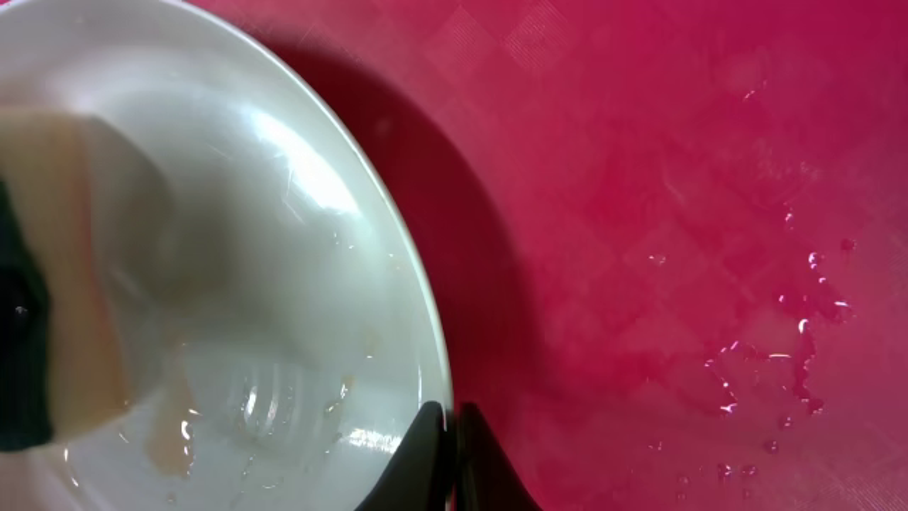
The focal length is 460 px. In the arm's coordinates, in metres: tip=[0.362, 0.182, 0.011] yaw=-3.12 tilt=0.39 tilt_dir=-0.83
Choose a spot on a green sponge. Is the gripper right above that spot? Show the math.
Green sponge: pixel (26, 430)
Where the gripper would land: (466, 391)
Error right in the picture ≈ -0.119 m
Error up in the picture ≈ -0.018 m
Picture right, in the arm's axes = (cos(yaw), sin(yaw)) = (cos(-3.12), sin(-3.12)) = (-1.000, -0.022)
Picture up, in the arm's axes = (-sin(yaw), cos(yaw)) = (0.022, -1.000)
Move = error right · picture right + error up · picture up = -0.119 · (-1.000, -0.022) + (-0.018) · (0.022, -1.000) = (0.119, 0.021) m
New position = tip + move = (0.362, 0.182) + (0.119, 0.021) = (0.481, 0.203) m
Length of the move = √(0.119² + 0.021²) = 0.121 m
Lined up (within 0.02 m)? 0.121 ≥ 0.02, so no
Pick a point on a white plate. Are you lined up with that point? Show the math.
White plate: pixel (260, 267)
Where the gripper would land: (466, 391)
Error right in the picture ≈ -0.053 m
Error up in the picture ≈ 0.027 m
Picture right, in the arm's axes = (cos(yaw), sin(yaw)) = (cos(-3.12), sin(-3.12)) = (-1.000, -0.022)
Picture up, in the arm's axes = (-sin(yaw), cos(yaw)) = (0.022, -1.000)
Move = error right · picture right + error up · picture up = -0.053 · (-1.000, -0.022) + 0.027 · (0.022, -1.000) = (0.054, -0.026) m
New position = tip + move = (0.362, 0.182) + (0.054, -0.026) = (0.416, 0.156) m
Length of the move = √(0.054² + (-0.026)²) = 0.060 m
Lined up (within 0.02 m)? 0.060 ≥ 0.02, so no
